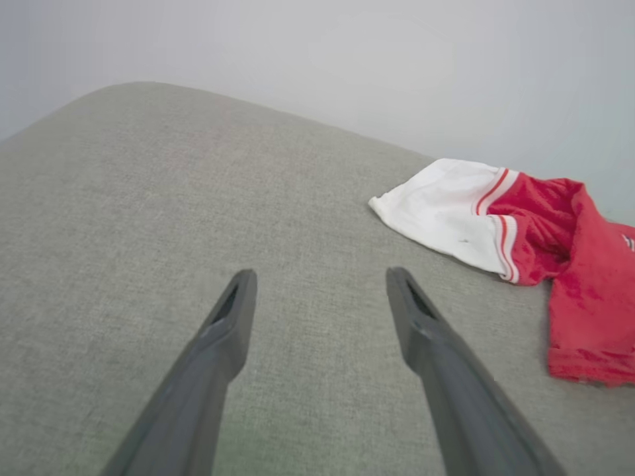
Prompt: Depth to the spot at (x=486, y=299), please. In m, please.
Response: Depth: 0.240 m.

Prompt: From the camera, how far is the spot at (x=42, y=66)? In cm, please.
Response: Around 58.0 cm.

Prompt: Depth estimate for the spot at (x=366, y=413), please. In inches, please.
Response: The spot at (x=366, y=413) sits about 6.7 in away.

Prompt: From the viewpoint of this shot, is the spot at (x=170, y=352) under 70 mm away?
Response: nope

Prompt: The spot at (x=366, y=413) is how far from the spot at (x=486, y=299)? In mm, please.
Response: Just about 130 mm.

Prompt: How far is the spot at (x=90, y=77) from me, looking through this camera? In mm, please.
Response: About 586 mm.

